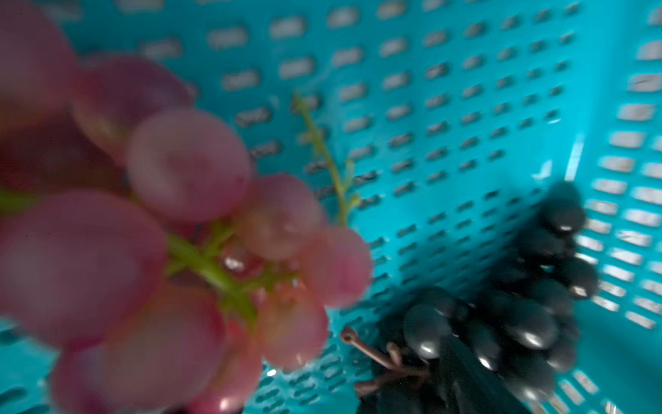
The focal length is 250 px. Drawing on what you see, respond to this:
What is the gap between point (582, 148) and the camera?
0.12 m

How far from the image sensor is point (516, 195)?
0.12 meters

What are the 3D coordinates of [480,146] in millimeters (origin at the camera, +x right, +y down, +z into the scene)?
(60, -23, 99)

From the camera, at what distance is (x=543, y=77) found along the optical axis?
95mm

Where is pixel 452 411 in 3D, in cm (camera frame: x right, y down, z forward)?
(3.9, 6.1, 8.0)

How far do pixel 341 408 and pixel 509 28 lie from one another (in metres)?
0.18

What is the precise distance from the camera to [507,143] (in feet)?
0.34

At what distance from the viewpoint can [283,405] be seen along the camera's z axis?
124 mm

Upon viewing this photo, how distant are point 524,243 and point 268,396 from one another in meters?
0.14

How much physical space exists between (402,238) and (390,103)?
51mm

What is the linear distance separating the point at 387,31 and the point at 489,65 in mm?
42

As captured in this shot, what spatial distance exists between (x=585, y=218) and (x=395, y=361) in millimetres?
111

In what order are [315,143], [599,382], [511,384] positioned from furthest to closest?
[599,382] > [511,384] > [315,143]

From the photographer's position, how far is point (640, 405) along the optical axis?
0.12 meters

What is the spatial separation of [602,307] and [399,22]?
0.18 meters

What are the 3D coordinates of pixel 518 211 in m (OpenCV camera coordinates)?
(0.094, 0.002, 0.123)

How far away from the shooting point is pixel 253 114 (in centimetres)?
7.0

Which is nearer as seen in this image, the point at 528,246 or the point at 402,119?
the point at 402,119

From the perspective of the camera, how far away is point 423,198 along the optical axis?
0.10m

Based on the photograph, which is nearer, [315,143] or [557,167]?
[315,143]

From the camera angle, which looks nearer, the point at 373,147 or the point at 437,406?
the point at 373,147

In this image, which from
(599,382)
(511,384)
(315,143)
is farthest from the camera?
(599,382)

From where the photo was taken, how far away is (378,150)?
0.09 metres
